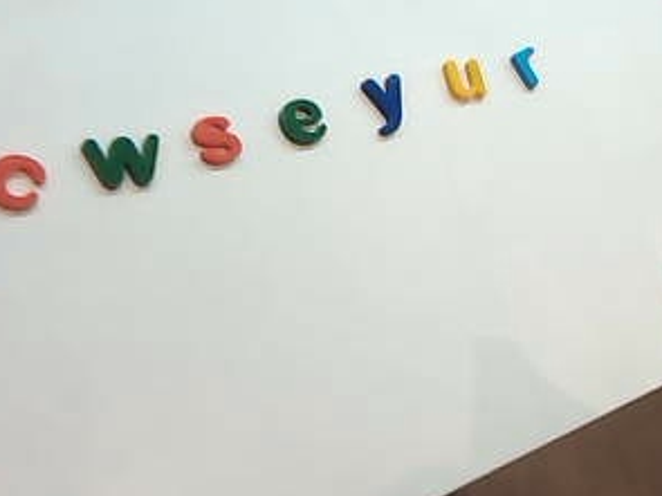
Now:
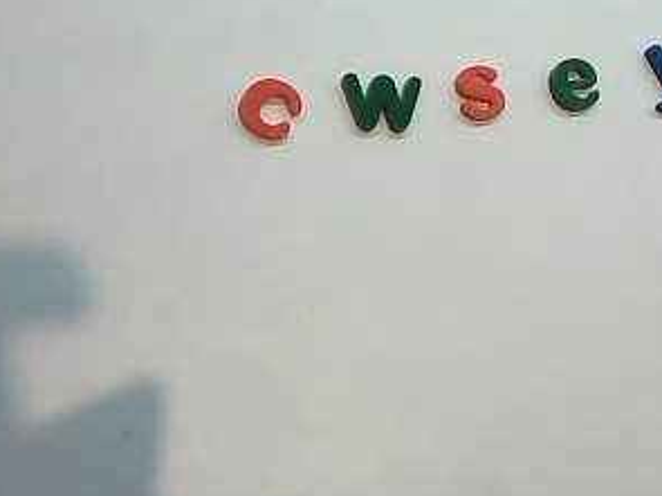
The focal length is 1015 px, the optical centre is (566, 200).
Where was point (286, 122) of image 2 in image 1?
[33, 192]
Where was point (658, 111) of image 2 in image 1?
[381, 134]
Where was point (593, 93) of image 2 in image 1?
[321, 126]
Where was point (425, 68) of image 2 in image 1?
[160, 125]
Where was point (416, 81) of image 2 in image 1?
[153, 138]
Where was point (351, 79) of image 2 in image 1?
[91, 144]
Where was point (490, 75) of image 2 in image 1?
[223, 123]
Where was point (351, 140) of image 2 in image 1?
[99, 199]
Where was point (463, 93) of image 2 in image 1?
[200, 142]
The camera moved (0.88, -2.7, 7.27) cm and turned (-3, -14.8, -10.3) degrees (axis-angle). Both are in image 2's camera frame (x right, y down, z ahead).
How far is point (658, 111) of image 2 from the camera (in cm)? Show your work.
In image 1: (381, 134)
Lens distortion: small
Corrected for the turn = (381, 134) rotated by (3, 14.8, 10.3) degrees = (663, 73)
Disparity in y = 73 - 111 = -38 px
Pixels from centre = 73 - 200 = -127 px
Depth = (focal length × move down - pixels from centre × move ahead) / disparity = (1015 × (-2.7) - (-127) × 7.27) / (-38) = (-2740.5 - (-923.29)) / (-38) = -1817.21 / (-38) = 47.8 cm
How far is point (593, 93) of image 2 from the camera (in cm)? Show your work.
In image 1: (321, 126)
Lens distortion: small
Corrected for the turn = (321, 126) rotated by (3, 14.8, 10.3) degrees = (607, 56)
Disparity in y = 56 - 93 = -37 px
Pixels from centre = 56 - 200 = -144 px
Depth = (focal length × move down - pixels from centre × move ahead) / disparity = (1015 × (-2.7) - (-144) × 7.27) / (-37) = (-2740.5 - (-1046.88)) / (-37) = -1693.62 / (-37) = 45.8 cm
